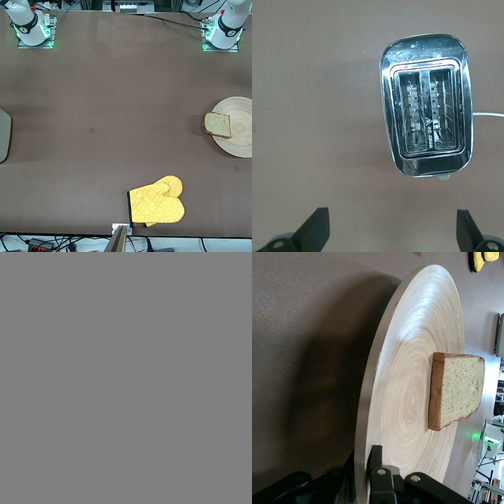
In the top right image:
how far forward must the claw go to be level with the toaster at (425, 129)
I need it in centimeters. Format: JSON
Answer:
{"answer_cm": 23.1}
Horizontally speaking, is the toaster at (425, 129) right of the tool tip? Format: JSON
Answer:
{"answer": true}
